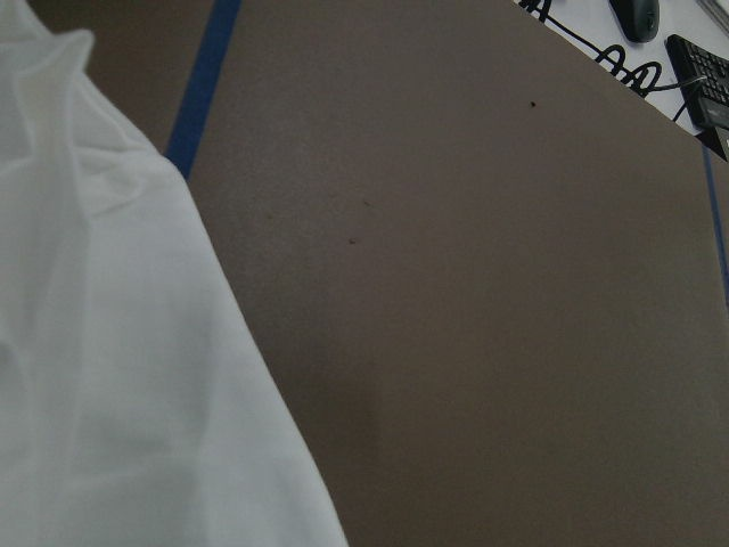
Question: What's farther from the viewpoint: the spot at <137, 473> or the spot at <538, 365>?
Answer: the spot at <538, 365>

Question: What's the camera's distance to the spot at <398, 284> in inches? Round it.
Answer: 9 inches

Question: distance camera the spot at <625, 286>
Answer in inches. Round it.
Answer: 13 inches

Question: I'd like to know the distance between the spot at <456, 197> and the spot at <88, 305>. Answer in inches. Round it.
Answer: 7 inches

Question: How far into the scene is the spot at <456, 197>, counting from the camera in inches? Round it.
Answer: 10 inches

